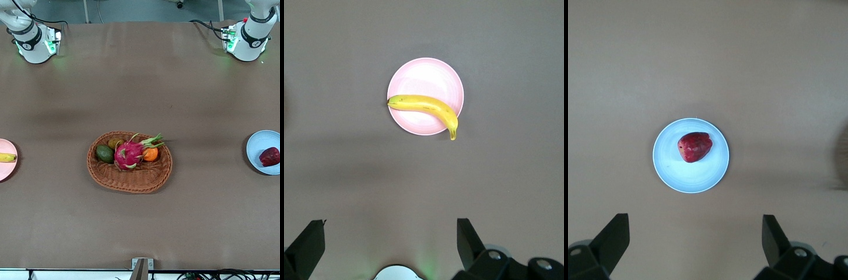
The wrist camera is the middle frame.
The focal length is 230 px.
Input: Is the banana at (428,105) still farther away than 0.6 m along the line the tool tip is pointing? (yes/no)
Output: no
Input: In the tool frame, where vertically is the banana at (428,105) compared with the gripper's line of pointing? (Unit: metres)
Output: 0.100 m up
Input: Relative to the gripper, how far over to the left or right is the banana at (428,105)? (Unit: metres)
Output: 0.072 m right
